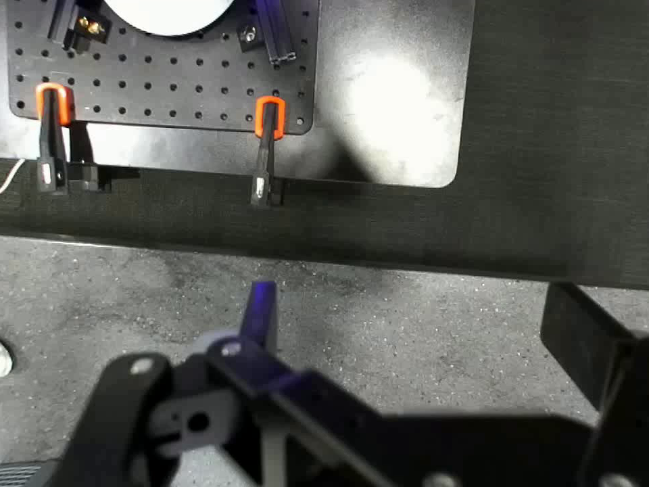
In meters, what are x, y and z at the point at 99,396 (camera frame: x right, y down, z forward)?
(-0.044, 0.030, 0.097)

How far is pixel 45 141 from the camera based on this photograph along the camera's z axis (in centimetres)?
45.8

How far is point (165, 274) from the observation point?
542 mm

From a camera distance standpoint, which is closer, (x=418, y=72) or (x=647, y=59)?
(x=418, y=72)

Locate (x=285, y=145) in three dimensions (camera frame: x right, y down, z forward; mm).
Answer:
(-40, -99, 504)

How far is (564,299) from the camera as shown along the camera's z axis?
0.150 metres

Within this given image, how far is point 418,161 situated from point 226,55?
218 millimetres

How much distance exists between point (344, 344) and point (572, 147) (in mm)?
1139

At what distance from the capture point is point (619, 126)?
139.1 centimetres

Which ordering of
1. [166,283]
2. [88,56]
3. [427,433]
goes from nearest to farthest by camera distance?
[427,433] → [88,56] → [166,283]

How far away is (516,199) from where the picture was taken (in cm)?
141.3

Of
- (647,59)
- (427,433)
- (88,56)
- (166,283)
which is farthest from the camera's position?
(647,59)

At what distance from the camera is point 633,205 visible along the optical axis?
1.415 metres

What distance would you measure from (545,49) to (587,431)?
4.921 feet

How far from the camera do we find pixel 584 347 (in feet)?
0.451

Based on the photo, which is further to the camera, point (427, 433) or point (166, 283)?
point (166, 283)

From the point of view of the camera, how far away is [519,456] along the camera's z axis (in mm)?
85

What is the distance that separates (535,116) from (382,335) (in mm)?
1079

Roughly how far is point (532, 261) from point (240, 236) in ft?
2.755

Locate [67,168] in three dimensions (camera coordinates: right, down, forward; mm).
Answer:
(-254, -74, 486)

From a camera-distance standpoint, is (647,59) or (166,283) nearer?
(166,283)

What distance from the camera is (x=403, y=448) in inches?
3.01

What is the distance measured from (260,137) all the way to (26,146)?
0.245 m
